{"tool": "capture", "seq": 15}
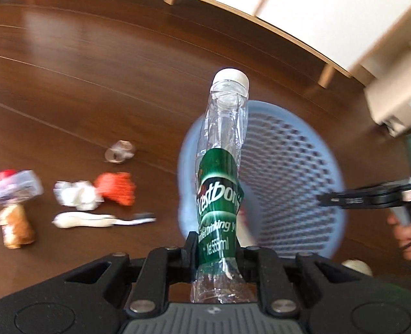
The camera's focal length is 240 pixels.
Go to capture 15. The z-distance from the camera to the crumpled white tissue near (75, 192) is 0.374m.
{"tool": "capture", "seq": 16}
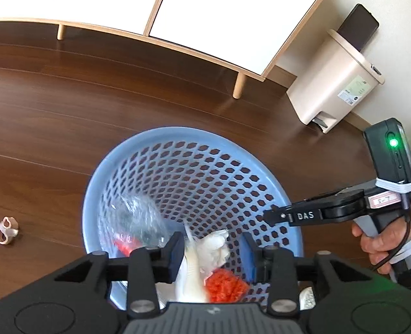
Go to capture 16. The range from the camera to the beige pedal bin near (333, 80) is 0.786m.
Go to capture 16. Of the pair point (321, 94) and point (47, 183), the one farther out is point (321, 94).
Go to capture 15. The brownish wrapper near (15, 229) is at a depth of 0.307m.
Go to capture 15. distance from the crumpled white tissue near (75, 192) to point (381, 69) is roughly 1.276m
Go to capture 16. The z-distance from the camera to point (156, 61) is 0.748m.
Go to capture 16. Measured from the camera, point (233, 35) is 0.572m away.
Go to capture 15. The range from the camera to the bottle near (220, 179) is 0.128m.
